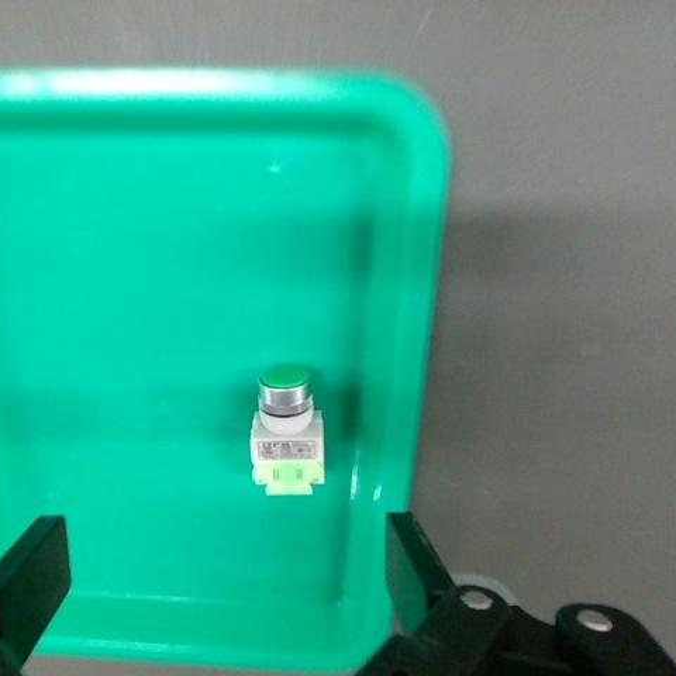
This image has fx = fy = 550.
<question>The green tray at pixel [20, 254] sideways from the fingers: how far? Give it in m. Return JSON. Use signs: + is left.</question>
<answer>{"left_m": 0.113}</answer>
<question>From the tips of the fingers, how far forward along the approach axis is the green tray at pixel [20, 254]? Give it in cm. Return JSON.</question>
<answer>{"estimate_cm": 12.0}</answer>
